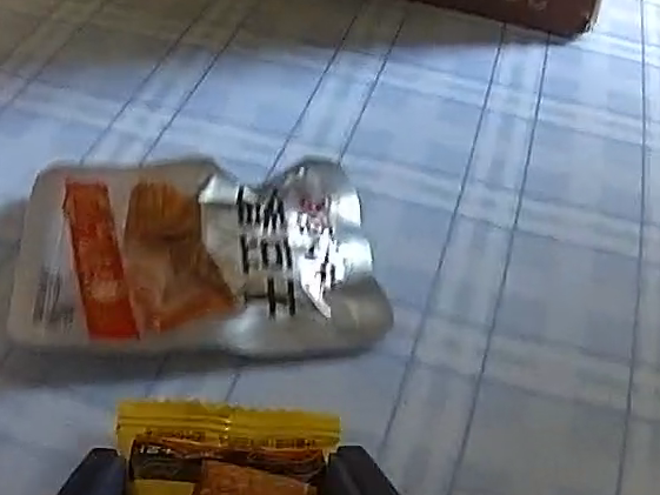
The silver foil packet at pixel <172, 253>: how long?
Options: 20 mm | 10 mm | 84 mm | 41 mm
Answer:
84 mm
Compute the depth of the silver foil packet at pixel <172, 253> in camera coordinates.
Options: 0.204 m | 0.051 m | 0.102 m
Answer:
0.204 m
